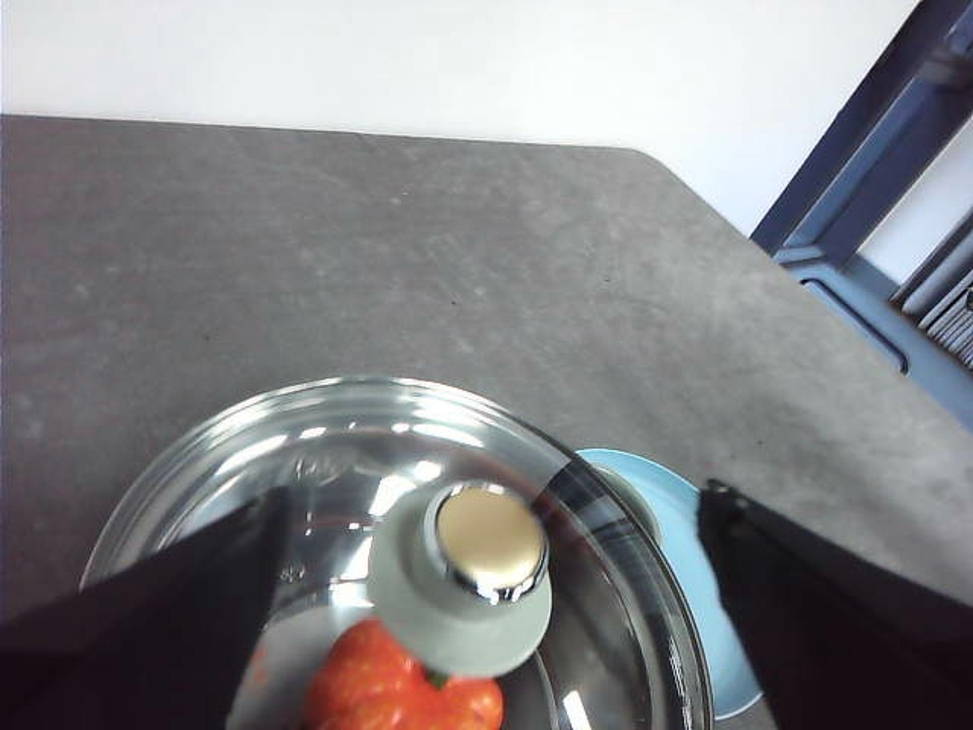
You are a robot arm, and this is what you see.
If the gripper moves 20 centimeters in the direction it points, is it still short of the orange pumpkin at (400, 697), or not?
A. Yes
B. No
B
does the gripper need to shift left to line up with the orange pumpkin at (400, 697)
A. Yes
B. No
A
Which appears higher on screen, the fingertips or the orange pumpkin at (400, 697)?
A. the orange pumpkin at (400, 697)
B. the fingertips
B
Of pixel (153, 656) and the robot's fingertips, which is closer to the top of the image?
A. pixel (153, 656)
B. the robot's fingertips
B
